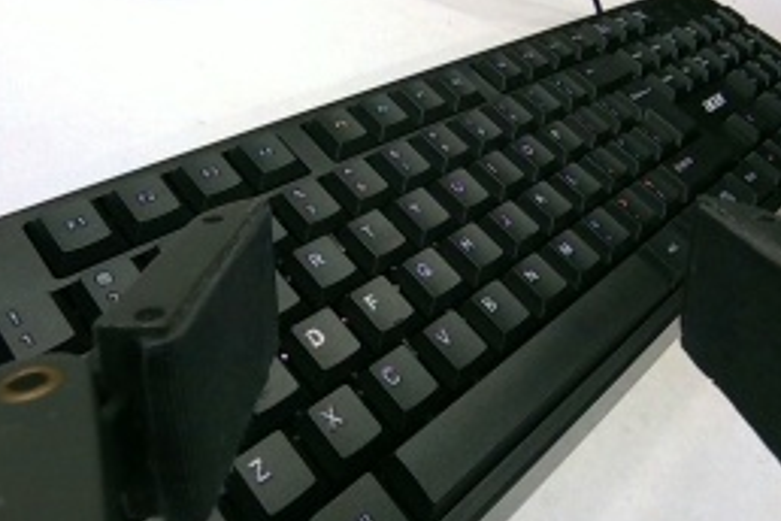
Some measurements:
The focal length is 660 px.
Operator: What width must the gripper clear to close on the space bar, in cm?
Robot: 1.6 centimeters.
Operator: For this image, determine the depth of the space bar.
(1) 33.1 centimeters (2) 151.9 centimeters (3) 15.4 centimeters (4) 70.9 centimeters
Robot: 3
